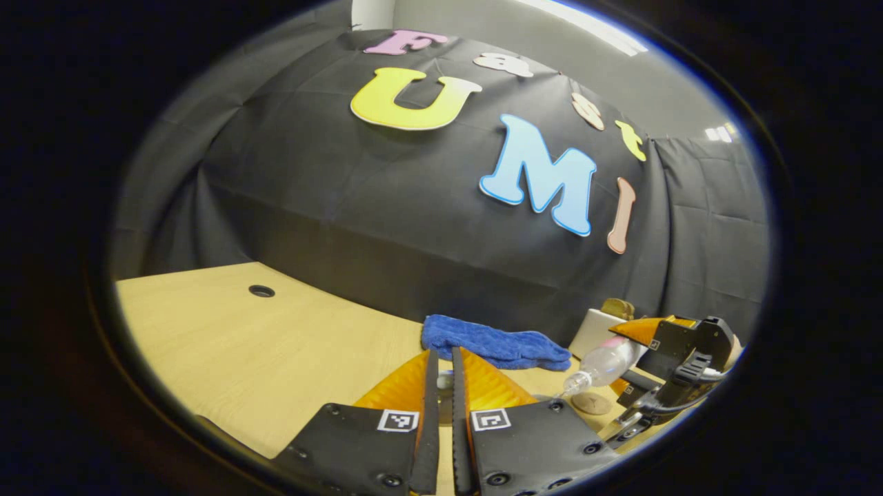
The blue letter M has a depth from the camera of 55 cm.
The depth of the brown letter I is 60 cm.
